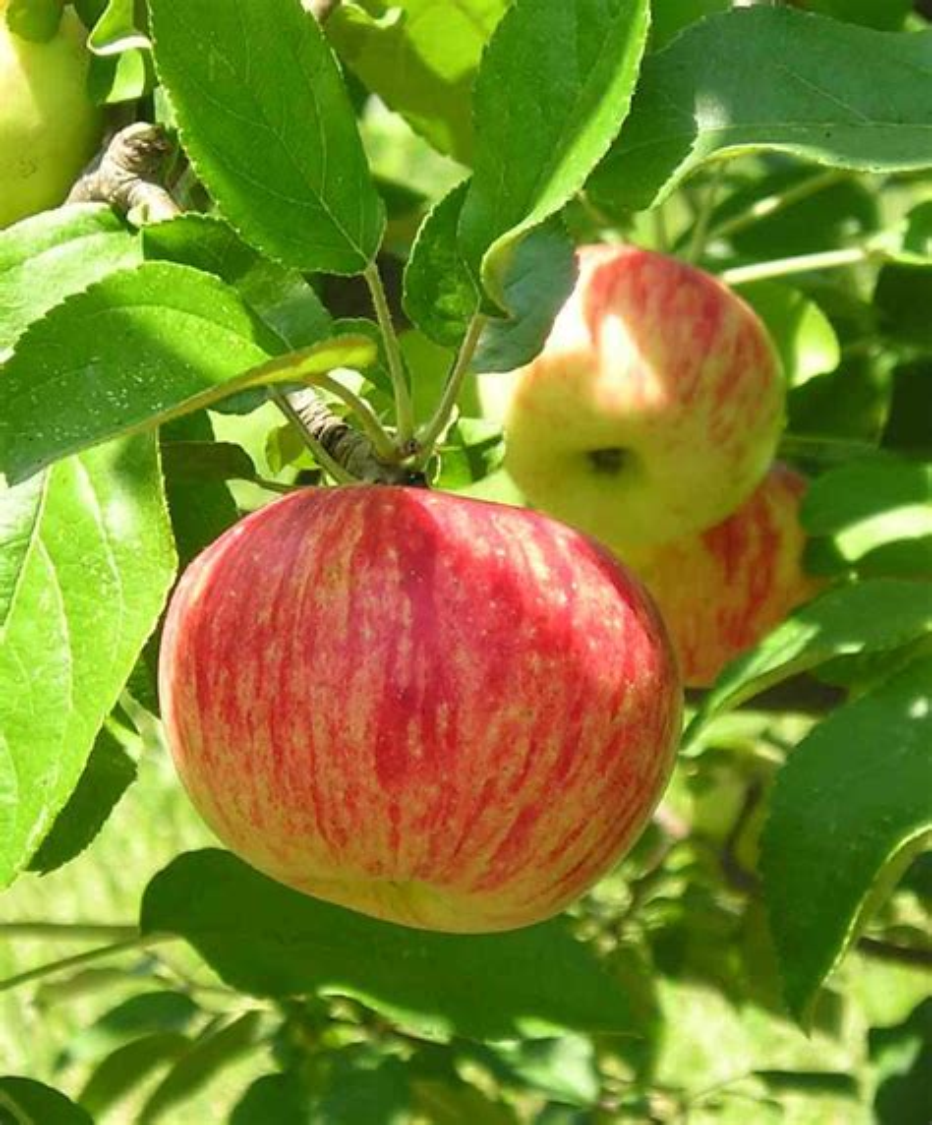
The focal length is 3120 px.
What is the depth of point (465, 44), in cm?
56.4
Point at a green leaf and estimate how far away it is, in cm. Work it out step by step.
Location: (382, 956)
Edges: (142, 905), (630, 1015)
Span in pixels = √((630 − 142)² + (1015 − 905)²) = 500 px
Actual span ≈ 8.8 cm
Depth = focal length × actual span ÷ span in pixels = 3120 × 8.8 ÷ 500 = 54.9 cm
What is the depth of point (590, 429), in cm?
58.8
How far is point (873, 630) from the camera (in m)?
0.504
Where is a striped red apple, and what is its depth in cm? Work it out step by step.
Location: (419, 703)
Edges: (164, 636), (671, 766)
Span in pixels = √((671 − 164)² + (766 − 636)²) = 523 px
Actual span ≈ 7.1 cm
Depth = focal length × actual span ÷ span in pixels = 3120 × 7.1 ÷ 523 = 42.4 cm
